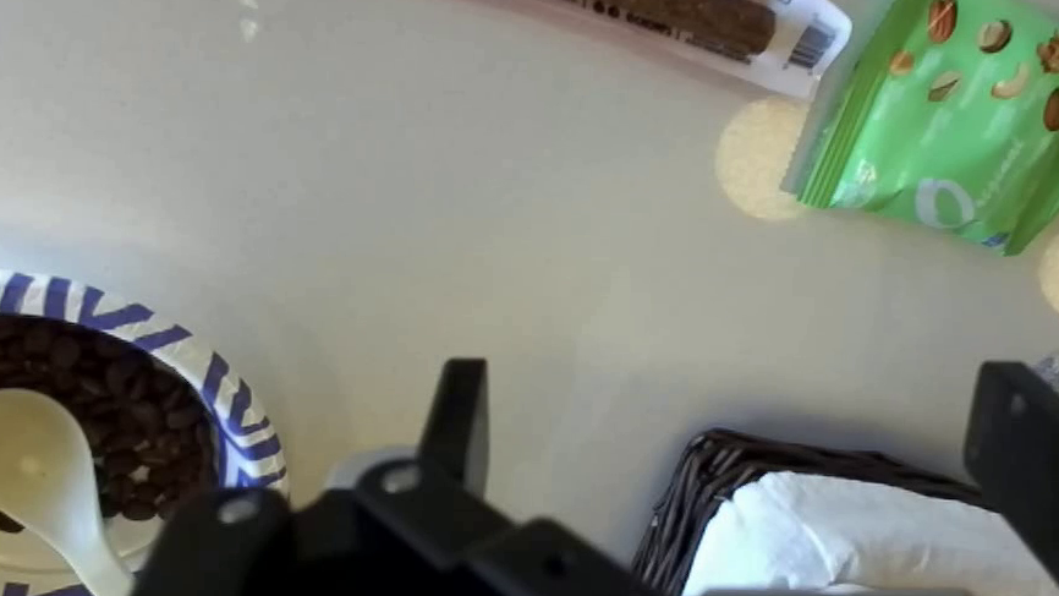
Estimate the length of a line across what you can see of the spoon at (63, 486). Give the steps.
Real size ≈ 3.3 cm
Edge pixels: (25, 528), (91, 456)
Size in the image = √((91 − 25)² + (528 − 456)²) = 98 px
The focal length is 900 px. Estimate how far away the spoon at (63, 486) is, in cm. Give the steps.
Depth = focal length × real size / size in the image = 900 × 3.3 / 98 = 30.3 cm
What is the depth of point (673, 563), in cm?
33.6
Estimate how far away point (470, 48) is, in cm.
27.5
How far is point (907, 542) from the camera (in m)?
0.307
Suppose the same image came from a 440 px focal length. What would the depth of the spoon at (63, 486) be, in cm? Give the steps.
Depth = focal length × real size / size in the image = 440 × 3.3 / 98 = 14.8 cm
